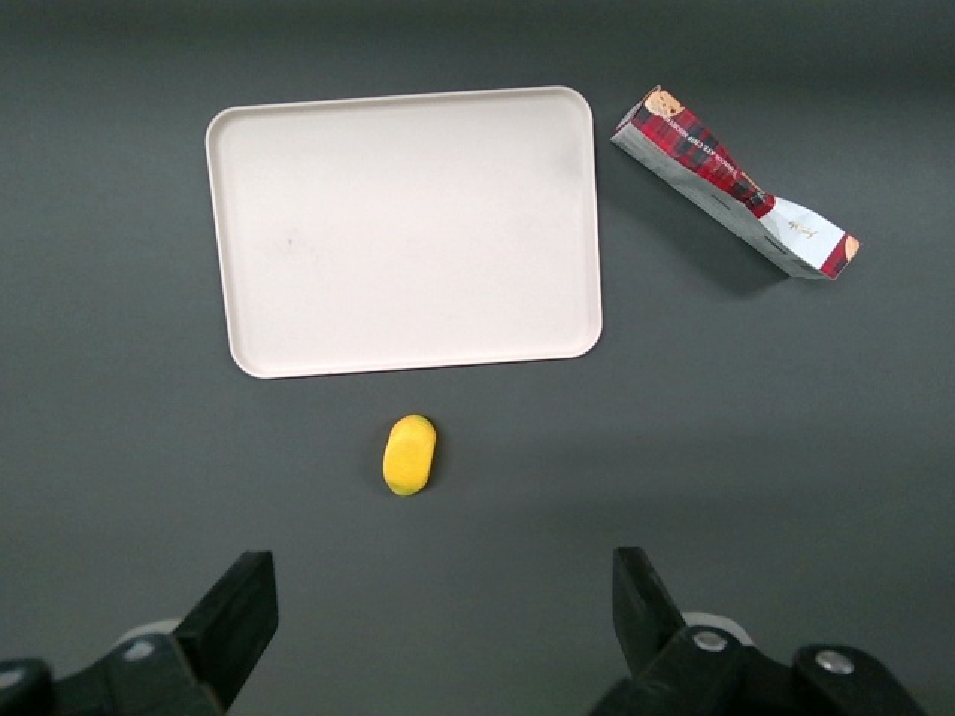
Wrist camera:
Is the tray small enough across to fit a 11 centimetres opening?
A. No
B. Yes
A
How long do you think the tray is?
A. 38.2 centimetres
B. 60.8 centimetres
A
Distance between the box at (730,179) and the tray at (405,225) please
A. 128.0 centimetres
B. 15.0 centimetres
C. 30.7 centimetres
D. 62.7 centimetres
C
